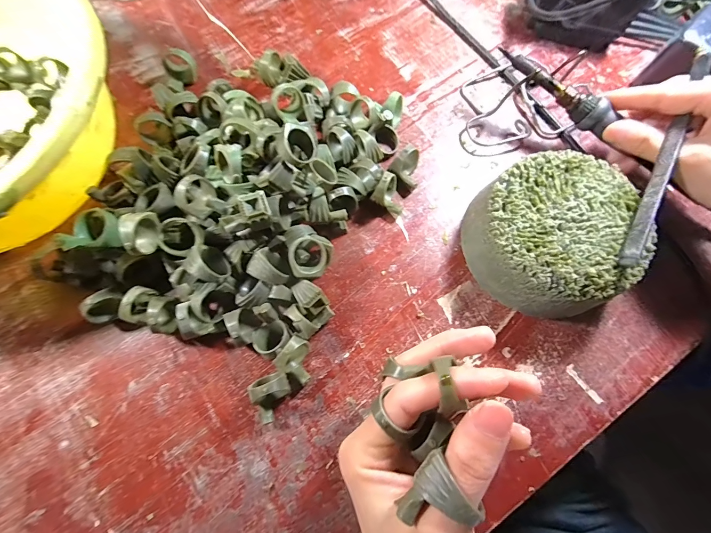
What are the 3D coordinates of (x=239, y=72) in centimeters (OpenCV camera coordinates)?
(-10.0, -16.7, 28.0)

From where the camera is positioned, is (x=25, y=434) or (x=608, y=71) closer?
(x=25, y=434)

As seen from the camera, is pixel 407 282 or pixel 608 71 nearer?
pixel 407 282

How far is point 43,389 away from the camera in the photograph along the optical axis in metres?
0.204

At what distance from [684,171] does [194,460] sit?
1.136 feet

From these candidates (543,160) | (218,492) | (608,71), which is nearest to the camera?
(218,492)

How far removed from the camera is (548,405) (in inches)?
8.29

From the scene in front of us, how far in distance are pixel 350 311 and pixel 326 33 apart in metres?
0.254

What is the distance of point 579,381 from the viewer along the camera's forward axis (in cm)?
21.6

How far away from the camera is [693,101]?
0.195 meters

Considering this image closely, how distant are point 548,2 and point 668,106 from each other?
14.9 cm

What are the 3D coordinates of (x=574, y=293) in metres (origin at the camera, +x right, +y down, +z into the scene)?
(0.130, 0.016, 0.192)

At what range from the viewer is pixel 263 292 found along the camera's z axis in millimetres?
202

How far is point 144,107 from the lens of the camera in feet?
0.891

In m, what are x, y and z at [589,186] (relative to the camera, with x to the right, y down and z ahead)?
(0.147, -0.050, 0.205)

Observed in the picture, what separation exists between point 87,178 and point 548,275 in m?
0.301

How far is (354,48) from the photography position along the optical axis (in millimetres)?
291

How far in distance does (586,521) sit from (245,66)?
0.519 m

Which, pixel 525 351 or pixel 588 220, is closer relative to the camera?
pixel 588 220

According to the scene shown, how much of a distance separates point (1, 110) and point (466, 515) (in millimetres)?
407

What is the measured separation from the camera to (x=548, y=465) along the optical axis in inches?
7.89

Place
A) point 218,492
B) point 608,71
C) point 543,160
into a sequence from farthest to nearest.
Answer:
1. point 608,71
2. point 543,160
3. point 218,492

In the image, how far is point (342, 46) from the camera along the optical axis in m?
0.292
